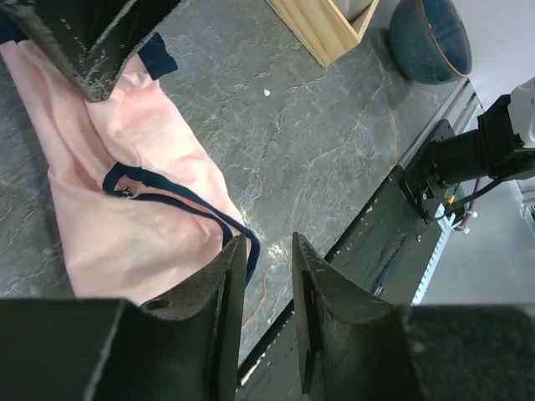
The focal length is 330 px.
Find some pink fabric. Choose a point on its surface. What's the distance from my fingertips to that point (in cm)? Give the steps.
Where the fingertips would meet: pixel (268, 242), depth ≈ 14.9 cm
Pink fabric: pixel (129, 248), depth ≈ 19.3 cm
Forward = object depth - fingertip depth = 19.3 - 14.9 = 4.4 cm
Right of the fingertips ≈ -8.3 cm
Down from the fingertips ≈ 0.9 cm
Straight-line distance = √(forward² + right² + down²) = √(4.4² + (-8.3)² + 0.9²) = 9.4 cm
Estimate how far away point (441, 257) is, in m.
0.421
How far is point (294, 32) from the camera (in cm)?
33.3
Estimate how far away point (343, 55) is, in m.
0.384
